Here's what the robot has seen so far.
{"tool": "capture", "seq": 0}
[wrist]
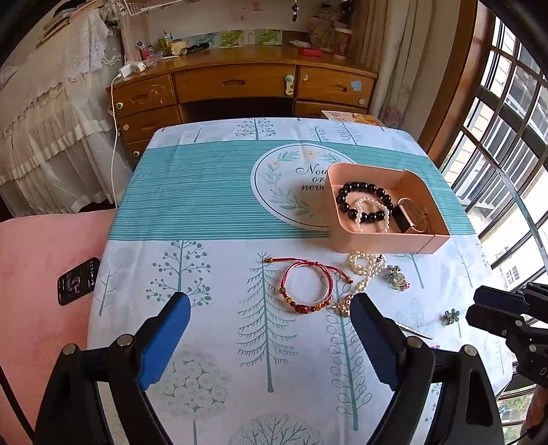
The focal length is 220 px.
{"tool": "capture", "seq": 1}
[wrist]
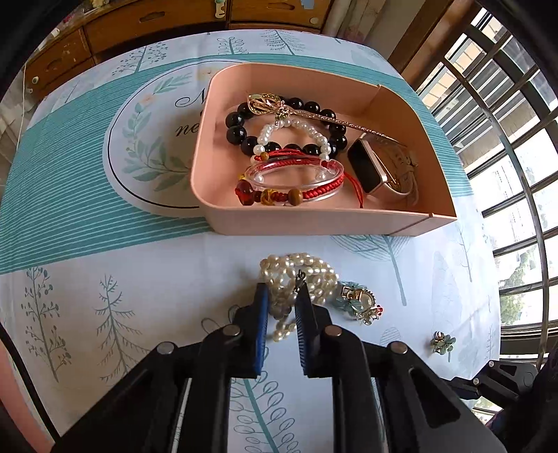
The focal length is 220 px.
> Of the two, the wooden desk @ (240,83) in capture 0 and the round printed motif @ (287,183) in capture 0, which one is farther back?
the wooden desk
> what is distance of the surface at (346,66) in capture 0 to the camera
70.1 cm
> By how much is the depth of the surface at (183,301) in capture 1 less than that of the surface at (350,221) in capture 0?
18.1 cm
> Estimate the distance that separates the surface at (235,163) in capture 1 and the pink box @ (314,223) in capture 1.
7.3 cm
